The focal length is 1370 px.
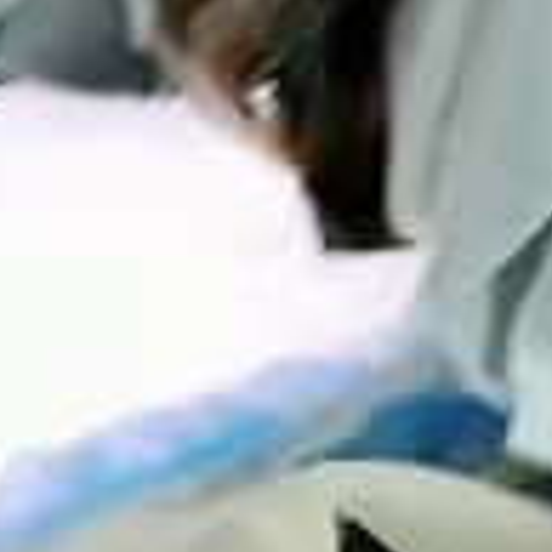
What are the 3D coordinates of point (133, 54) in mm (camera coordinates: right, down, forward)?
(-107, -167, 1043)

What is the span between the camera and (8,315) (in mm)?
828

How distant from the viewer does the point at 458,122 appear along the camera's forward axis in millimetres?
865

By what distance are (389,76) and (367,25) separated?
0.037 m

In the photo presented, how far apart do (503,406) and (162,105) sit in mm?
347

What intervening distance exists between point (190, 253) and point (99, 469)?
199mm

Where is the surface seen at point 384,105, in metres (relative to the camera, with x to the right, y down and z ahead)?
(0.072, -0.114, 0.925)

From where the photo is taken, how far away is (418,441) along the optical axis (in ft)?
2.729

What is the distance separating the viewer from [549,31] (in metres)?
0.781

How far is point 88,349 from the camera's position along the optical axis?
0.822m

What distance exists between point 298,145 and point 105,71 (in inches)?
6.66

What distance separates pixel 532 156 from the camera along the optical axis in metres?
0.818

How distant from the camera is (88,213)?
915 mm

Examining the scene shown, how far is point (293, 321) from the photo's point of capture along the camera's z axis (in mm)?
883

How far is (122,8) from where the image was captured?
3.389 feet

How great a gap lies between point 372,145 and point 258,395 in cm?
21.2

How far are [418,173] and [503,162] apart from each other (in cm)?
8.8

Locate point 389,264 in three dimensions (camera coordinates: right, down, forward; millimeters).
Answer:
(79, -8, 947)
